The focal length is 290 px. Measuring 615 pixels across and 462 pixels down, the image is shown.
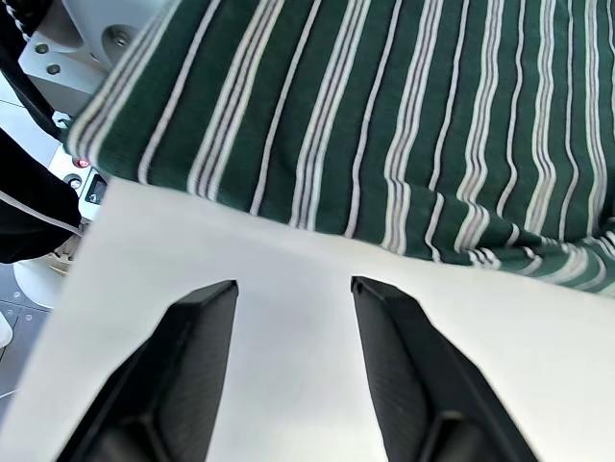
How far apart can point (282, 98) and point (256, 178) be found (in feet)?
0.156

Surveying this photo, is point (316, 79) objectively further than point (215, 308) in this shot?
Yes

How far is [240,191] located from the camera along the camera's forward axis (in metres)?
0.143

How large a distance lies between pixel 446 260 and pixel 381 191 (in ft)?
0.169

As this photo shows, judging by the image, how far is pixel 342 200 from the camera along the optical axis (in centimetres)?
14.9

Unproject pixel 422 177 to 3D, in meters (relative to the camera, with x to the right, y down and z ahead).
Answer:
(0.066, -0.040, 0.164)

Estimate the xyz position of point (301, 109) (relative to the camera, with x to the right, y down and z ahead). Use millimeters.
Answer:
(-2, -75, 157)

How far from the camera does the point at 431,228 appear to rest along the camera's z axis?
0.156m

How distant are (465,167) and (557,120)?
0.086 metres

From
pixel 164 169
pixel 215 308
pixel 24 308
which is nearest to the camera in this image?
pixel 215 308

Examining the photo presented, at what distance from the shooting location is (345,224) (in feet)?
0.485

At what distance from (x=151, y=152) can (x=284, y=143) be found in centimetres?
6.4

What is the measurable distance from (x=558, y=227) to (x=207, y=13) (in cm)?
23.2

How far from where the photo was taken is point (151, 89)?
0.138 m

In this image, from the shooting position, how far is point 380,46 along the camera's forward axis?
0.570ft

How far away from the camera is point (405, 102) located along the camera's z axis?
0.564ft

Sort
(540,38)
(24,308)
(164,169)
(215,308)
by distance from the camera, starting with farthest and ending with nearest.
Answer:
(24,308)
(540,38)
(164,169)
(215,308)

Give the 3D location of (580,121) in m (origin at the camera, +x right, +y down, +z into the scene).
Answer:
(0.186, -0.086, 0.195)

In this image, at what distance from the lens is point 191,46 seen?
0.471ft

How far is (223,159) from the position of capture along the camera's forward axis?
0.467 feet

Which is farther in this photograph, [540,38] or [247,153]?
[540,38]

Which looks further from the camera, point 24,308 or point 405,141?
point 24,308
